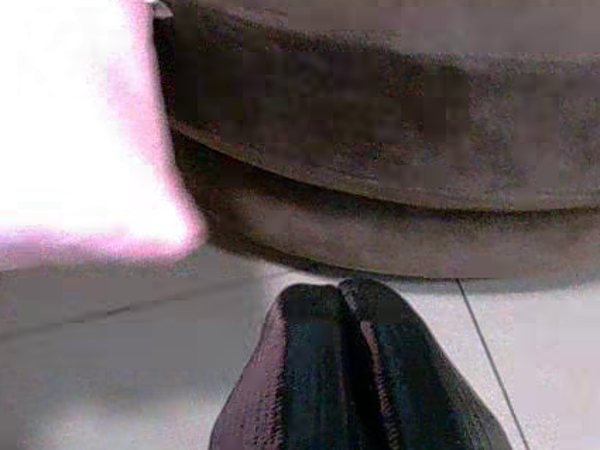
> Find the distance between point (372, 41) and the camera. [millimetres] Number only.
297
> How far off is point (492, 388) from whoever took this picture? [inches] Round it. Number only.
23
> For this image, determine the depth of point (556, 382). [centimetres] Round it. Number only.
58
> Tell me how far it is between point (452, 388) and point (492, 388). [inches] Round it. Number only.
22
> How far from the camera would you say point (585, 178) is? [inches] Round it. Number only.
15
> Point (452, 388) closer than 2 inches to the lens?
No.
